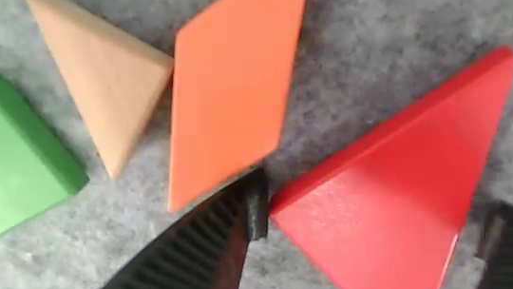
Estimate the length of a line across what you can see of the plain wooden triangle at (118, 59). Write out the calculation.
Physical span: about 2.2 cm
Edge pixels: (66, 85), (149, 45)
Span in pixels = sqrt((149 - 66)^2 + (85 - 45)^2) = 92 px
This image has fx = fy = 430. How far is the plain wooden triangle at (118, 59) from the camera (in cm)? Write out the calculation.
Depth = focal length * physical span / span in pixels = 430 * 2.2 / 92 = 10.3 cm
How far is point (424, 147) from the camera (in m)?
0.11
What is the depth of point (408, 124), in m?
0.11
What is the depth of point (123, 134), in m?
0.11
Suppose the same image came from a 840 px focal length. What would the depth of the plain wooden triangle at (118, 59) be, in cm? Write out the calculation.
Depth = focal length * physical span / span in pixels = 840 * 2.2 / 92 = 20.1 cm
